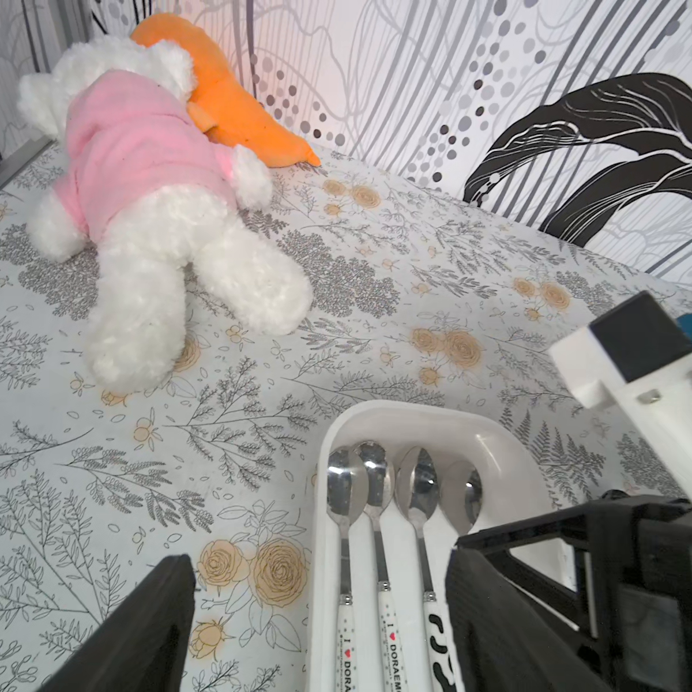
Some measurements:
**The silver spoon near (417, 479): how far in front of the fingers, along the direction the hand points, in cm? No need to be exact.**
Approximately 16 centimeters

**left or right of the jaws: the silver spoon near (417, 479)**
Right

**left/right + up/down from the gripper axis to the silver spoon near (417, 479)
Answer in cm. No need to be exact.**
8 centimeters right; 13 centimeters down

